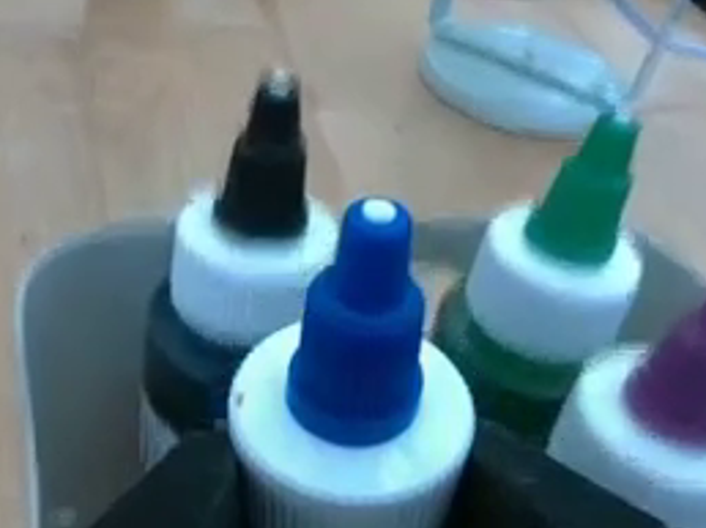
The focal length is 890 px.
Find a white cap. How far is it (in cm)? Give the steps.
Location: (548, 307)
Endpoints: (473, 267), (629, 310)
Size in pixels = sqrt((629 - 473)^2 + (310 - 267)^2) = 162 px
True size ≈ 2.7 cm
Distance = focal length * true size / size in pixels = 890 * 2.7 / 162 = 14.8 cm
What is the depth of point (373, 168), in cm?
36.4
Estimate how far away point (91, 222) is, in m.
0.309
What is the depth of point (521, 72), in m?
0.424
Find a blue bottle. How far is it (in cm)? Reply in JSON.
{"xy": [348, 392], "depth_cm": 8.9}
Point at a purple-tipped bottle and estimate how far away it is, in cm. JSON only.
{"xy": [666, 430], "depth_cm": 11.8}
